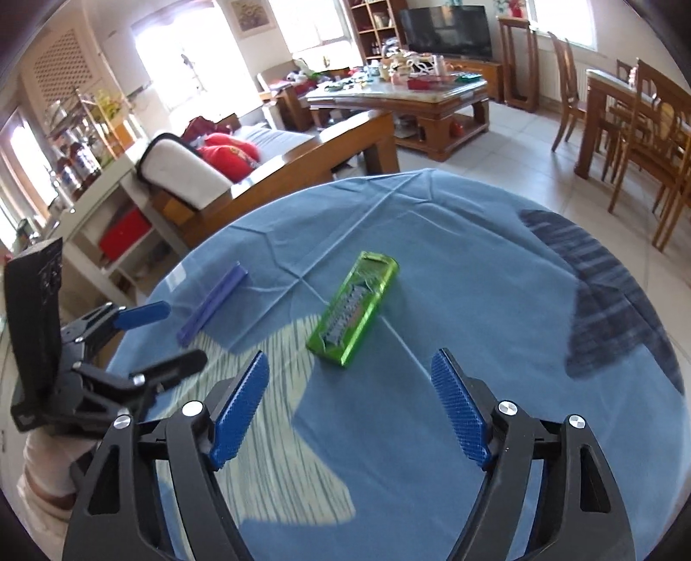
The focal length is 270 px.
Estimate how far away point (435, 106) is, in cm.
127.1
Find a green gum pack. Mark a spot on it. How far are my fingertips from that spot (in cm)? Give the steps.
Where the fingertips would meet: at (348, 363), depth ~ 12.9 cm
Green gum pack: at (354, 309), depth ~ 17.2 cm
Ahead = object depth - fingertip depth = 17.2 - 12.9 = 4.3 cm
Right of the fingertips ~ 0.4 cm
Down from the fingertips ~ -2.4 cm
Distance = sqrt(ahead**2 + right**2 + down**2) = sqrt(4.3**2 + 0.4**2 + (-2.4)**2) = 4.9 cm
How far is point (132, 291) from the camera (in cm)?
108.5
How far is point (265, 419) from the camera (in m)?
0.154
